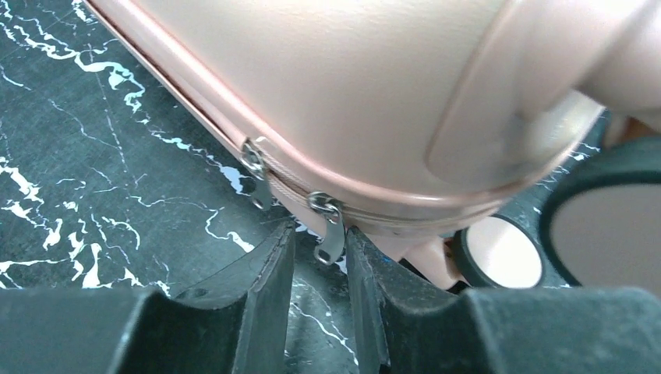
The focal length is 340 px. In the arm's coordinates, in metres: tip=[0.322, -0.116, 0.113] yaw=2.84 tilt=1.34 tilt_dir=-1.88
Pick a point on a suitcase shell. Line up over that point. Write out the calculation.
Suitcase shell: at (404, 107)
Going straight down, the gripper lands at: (318, 230)
Offset right in the picture ≈ 0.021 m
Offset up in the picture ≈ 0.006 m
Picture right, in the arm's axes = (cos(yaw), sin(yaw)) = (cos(2.84), sin(2.84)) = (-0.955, 0.297)
Picture up, in the arm's axes = (-sin(yaw), cos(yaw)) = (-0.297, -0.955)
Move = offset right × picture right + offset up × picture up = 0.021 × (-0.955, 0.297) + 0.006 × (-0.297, -0.955) = (-0.022, 0.001) m
Goal = tip + move = (0.322, -0.116) + (-0.022, 0.001) = (0.300, -0.115) m
Length of the move = √((-0.022)² + 0.001²) = 0.022 m
Lined up before moving (within 0.02 m)? 0.022 ≥ 0.02, so no
